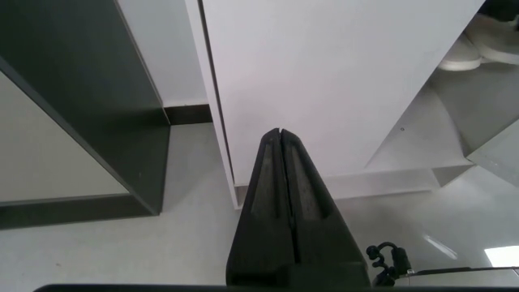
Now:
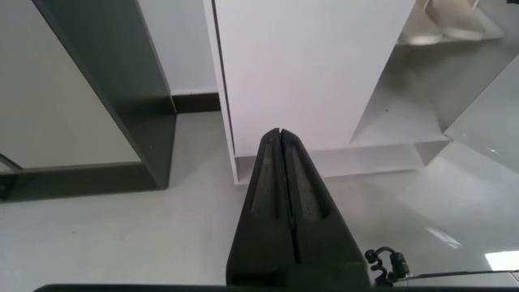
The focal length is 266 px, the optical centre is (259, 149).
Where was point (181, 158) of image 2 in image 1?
[175, 177]
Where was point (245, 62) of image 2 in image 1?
[247, 96]
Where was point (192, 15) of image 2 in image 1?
[185, 22]
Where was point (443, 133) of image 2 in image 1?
[465, 157]
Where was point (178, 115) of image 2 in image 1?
[172, 127]
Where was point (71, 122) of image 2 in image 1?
[43, 159]
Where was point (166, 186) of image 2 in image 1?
[159, 211]
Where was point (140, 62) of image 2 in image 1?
[126, 79]
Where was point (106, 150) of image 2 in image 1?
[88, 183]
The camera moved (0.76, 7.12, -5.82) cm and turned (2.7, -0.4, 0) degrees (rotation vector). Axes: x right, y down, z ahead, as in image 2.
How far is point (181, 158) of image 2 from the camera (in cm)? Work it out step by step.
In image 1: (175, 177)
Lens distortion: small
Corrected for the turn = (175, 177) rotated by (-2.7, 0.4, 0) degrees = (177, 190)
Parallax in y = 190 - 158 = 32 px
Pixels from centre = 190 - 149 = 41 px
Depth = (focal length · move down - pixels from centre · move ahead) / parallax = (266 · 7.12 - 41 · (-5.82)) / 32 = (1893.92 - (-238.62)) / 32 = 2132.54 / 32 = 66.6 cm
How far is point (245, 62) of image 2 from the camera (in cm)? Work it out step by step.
In image 1: (247, 96)
Lens distortion: small
Corrected for the turn = (247, 96) rotated by (-2.7, 0.4, 0) degrees = (249, 109)
Parallax in y = 109 - 62 = 47 px
Pixels from centre = 109 - 149 = -40 px
Depth = (focal length · move down - pixels from centre · move ahead) / parallax = (266 · 7.12 - (-40) · (-5.82)) / 47 = (1893.92 - 232.8) / 47 = 1661.12 / 47 = 35.3 cm
